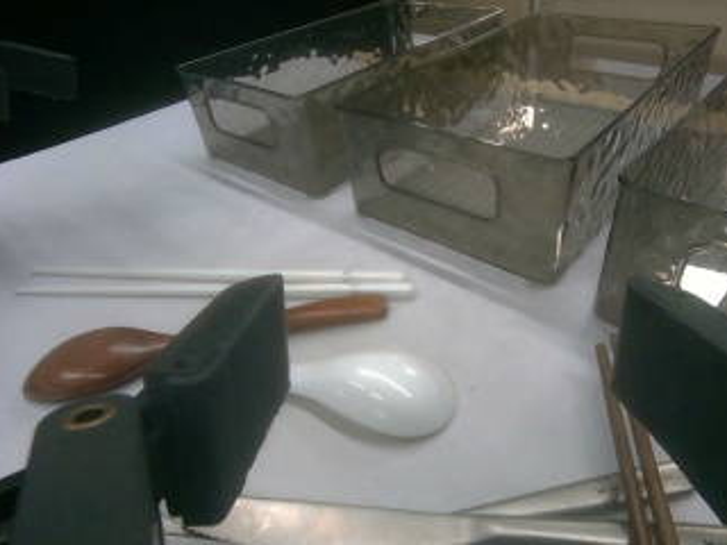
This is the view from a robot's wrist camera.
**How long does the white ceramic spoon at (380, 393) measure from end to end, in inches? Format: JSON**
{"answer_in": 2.8}

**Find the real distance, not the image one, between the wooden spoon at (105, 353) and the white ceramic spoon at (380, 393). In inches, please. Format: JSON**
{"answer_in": 5.4}

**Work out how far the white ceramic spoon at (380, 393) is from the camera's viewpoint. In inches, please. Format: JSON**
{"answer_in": 8.6}

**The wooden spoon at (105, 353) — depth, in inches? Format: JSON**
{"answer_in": 9.4}

